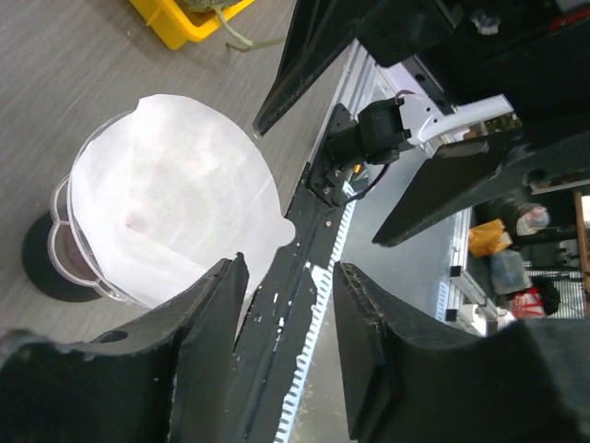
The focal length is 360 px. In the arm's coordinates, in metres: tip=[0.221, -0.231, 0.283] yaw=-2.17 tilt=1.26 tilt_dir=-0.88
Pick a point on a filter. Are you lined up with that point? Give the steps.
Filter: pixel (175, 212)
Going straight down, the gripper lands at: (103, 300)
Offset right in the picture ~ -0.006 m, ignoring height (the point only appears right of the landing spot because of the viewpoint)
Offset up in the picture ~ 0.047 m
Picture right, in the arm's axes = (cos(yaw), sin(yaw)) = (cos(-2.17), sin(-2.17)) = (-0.564, -0.826)
Picture up, in the arm's axes = (-sin(yaw), cos(yaw)) = (0.826, -0.564)
Move = offset right * picture right + offset up * picture up = -0.006 * (-0.564, -0.826) + 0.047 * (0.826, -0.564) = (0.042, -0.022) m
New position = tip + move = (0.221, -0.231) + (0.042, -0.022) = (0.263, -0.253) m
Distance to move = sqrt(0.042**2 + (-0.022)**2) = 0.047 m
Lined up (within 0.02 m)? 0.047 >= 0.02, so no
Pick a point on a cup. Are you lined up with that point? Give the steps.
Cup: pixel (39, 268)
Going straight down, the gripper lands at: (103, 300)
Offset right in the picture ~ -0.055 m
Offset up in the picture ~ 0.024 m
Picture right, in the arm's axes = (cos(yaw), sin(yaw)) = (cos(-2.17), sin(-2.17)) = (-0.564, -0.826)
Picture up, in the arm's axes = (-sin(yaw), cos(yaw)) = (0.826, -0.564)
Move = offset right * picture right + offset up * picture up = -0.055 * (-0.564, -0.826) + 0.024 * (0.826, -0.564) = (0.051, 0.032) m
New position = tip + move = (0.221, -0.231) + (0.051, 0.032) = (0.272, -0.199) m
Distance to move = sqrt(0.051**2 + 0.032**2) = 0.060 m
Lined up (within 0.02 m)? 0.060 >= 0.02, so no
